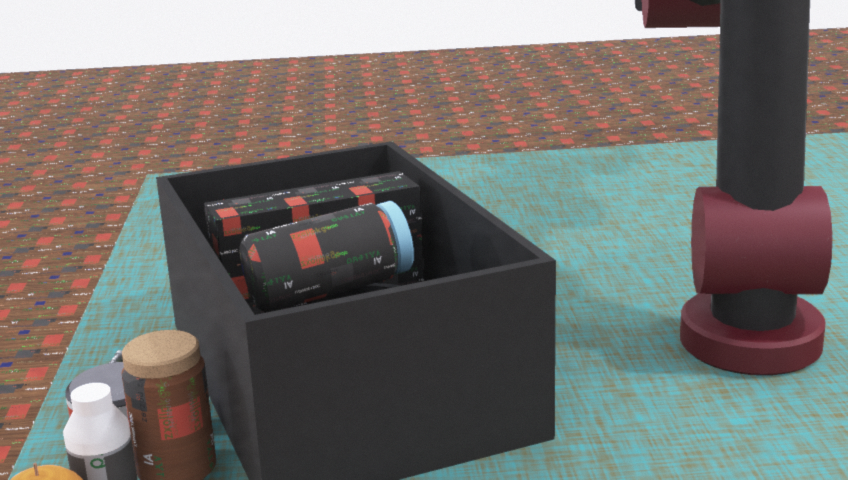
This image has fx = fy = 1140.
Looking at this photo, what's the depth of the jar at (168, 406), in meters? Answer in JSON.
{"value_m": 0.912}
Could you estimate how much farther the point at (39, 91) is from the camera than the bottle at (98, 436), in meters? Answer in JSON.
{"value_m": 4.086}
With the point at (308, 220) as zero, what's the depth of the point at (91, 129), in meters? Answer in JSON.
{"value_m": 3.374}
